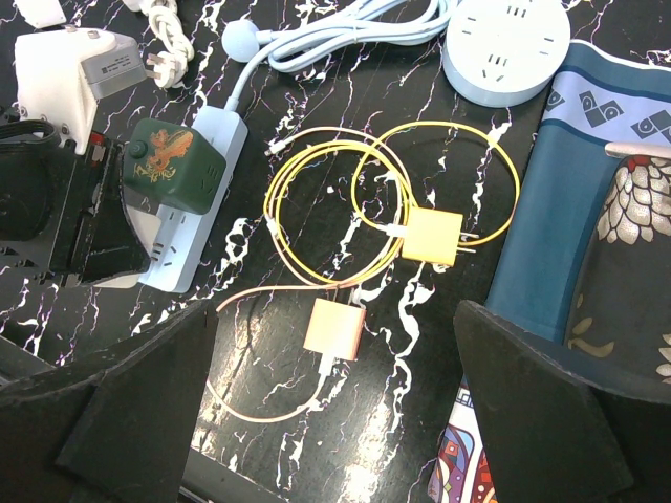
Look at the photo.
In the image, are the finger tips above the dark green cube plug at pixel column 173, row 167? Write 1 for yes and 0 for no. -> 0
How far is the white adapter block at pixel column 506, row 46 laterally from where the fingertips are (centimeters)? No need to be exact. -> 14 cm to the right
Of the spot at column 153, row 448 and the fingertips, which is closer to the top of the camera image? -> the fingertips
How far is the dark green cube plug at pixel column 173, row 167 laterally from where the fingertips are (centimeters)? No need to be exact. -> 12 cm to the left
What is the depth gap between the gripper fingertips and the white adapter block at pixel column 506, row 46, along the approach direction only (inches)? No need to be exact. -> 11 in
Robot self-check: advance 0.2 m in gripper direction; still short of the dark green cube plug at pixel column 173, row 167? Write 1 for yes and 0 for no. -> 0
